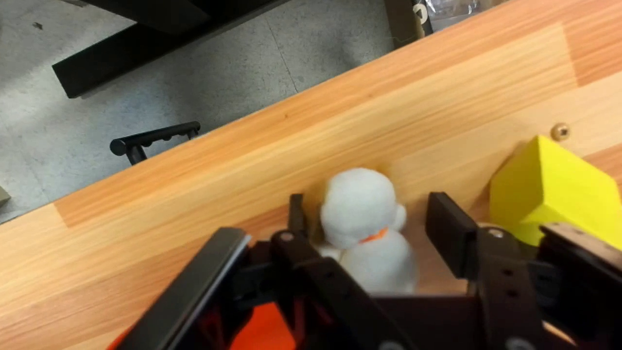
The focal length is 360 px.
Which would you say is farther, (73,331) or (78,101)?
(78,101)

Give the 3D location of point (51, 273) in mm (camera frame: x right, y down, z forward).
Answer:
(-141, 53, 194)

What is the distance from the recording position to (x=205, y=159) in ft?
0.574

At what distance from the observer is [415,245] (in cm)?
17.8

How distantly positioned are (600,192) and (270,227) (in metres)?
0.142

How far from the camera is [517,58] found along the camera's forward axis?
0.156m

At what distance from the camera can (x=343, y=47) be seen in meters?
0.705

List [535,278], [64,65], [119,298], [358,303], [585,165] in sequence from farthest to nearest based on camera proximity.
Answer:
1. [64,65]
2. [119,298]
3. [585,165]
4. [535,278]
5. [358,303]

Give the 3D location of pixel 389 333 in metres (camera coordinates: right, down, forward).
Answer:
(0.016, 0.032, 0.073)

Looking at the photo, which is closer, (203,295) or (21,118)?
(203,295)

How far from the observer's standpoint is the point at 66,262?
0.192 metres

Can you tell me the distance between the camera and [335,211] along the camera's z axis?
147 mm

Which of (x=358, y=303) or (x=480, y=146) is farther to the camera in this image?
(x=480, y=146)

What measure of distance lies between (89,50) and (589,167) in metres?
0.833

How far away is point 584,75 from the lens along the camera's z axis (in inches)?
6.12

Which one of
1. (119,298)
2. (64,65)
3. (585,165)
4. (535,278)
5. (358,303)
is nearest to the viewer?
(358,303)

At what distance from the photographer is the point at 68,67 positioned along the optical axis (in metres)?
0.723

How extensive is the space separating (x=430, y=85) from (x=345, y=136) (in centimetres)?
4.4

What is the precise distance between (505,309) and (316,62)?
0.686 metres

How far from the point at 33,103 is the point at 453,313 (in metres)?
0.947

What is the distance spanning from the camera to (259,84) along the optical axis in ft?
2.412

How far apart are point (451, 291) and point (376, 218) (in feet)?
0.227

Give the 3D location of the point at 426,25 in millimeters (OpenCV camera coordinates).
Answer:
(109, -143, 337)
